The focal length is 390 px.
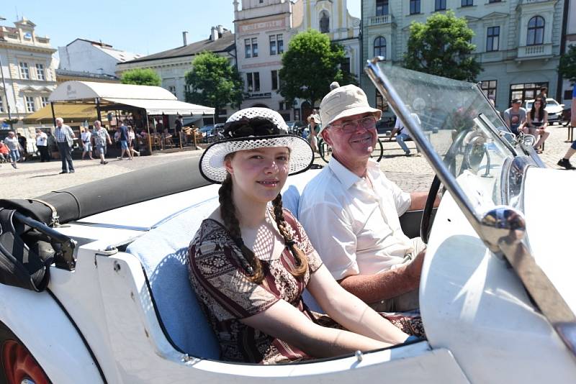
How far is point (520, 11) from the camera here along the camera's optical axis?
29.0 m

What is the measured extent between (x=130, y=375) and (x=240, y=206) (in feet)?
2.26

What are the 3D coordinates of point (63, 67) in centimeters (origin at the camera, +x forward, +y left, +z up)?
(5456, 3140, 1743)

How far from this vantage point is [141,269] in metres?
1.28

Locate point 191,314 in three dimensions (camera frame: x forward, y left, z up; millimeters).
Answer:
(1386, 343, -435)

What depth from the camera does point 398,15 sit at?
32656 millimetres

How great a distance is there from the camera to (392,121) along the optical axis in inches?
1125

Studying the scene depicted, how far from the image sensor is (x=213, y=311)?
1.33 metres

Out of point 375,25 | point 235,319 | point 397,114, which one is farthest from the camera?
point 375,25

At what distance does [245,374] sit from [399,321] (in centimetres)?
78

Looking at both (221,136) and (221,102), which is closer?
(221,136)

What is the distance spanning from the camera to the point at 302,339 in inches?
50.3

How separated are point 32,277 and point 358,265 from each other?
140 cm

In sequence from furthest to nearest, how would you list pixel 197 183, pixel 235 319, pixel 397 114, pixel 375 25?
pixel 375 25
pixel 197 183
pixel 235 319
pixel 397 114

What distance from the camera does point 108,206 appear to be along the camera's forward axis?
2.01 metres

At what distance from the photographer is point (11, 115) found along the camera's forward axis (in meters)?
41.7

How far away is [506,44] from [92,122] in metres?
31.4

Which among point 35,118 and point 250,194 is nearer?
point 250,194

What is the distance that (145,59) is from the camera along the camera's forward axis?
1863 inches

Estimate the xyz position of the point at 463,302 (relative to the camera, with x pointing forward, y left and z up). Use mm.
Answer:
(916, -411, -259)

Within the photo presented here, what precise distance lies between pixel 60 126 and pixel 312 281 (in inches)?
512

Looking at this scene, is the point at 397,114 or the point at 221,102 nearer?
the point at 397,114

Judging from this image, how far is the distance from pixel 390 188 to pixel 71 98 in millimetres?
18493
